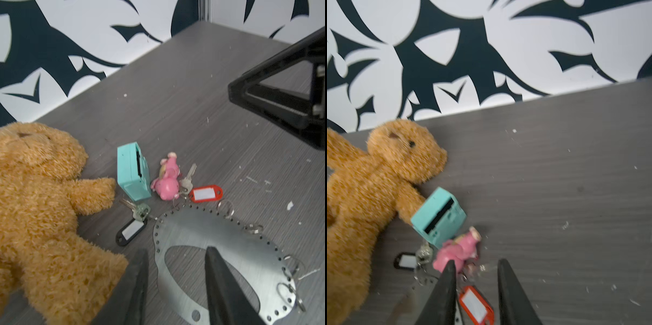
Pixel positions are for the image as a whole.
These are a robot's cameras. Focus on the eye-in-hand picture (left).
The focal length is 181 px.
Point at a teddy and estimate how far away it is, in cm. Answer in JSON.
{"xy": [21, 197], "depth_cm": 21.1}
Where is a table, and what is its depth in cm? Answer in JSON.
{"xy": [218, 84], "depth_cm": 41.3}
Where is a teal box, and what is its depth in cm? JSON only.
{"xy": [133, 171], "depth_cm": 23.8}
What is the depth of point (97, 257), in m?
0.17
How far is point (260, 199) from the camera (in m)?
0.26
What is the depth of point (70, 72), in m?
0.47
